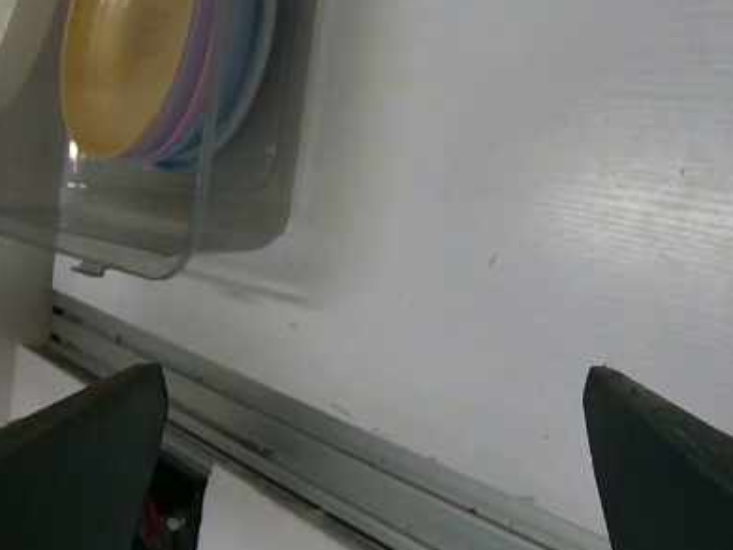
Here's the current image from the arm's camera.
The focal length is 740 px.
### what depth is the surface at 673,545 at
98 mm

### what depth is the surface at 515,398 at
344 mm

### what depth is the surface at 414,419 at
391 mm

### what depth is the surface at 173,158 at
524 mm

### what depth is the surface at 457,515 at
374 mm

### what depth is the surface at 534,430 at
335 mm

